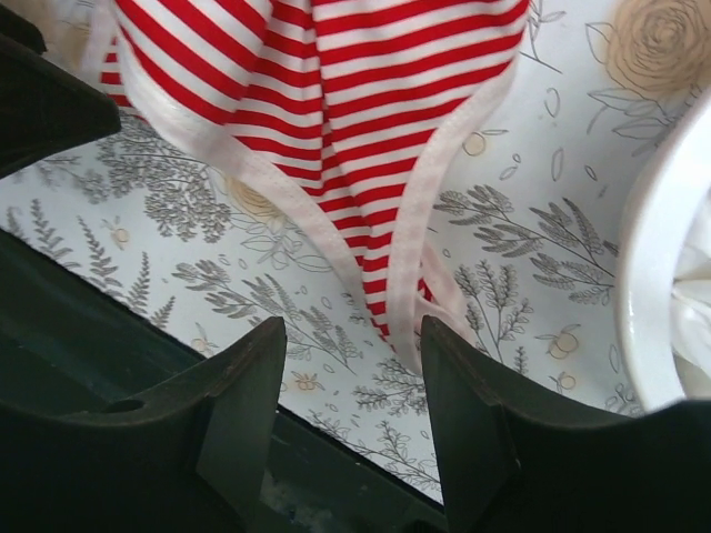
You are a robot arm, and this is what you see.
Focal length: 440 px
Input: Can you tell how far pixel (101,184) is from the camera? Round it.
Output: Roughly 23 cm.
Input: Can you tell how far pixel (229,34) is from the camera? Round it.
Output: Roughly 13 cm.
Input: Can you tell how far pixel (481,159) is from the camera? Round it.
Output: Roughly 19 cm.
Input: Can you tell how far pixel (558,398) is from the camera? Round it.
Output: Roughly 8 cm.
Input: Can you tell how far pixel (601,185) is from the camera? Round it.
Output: Roughly 18 cm.
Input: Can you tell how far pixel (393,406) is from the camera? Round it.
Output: Roughly 23 cm.
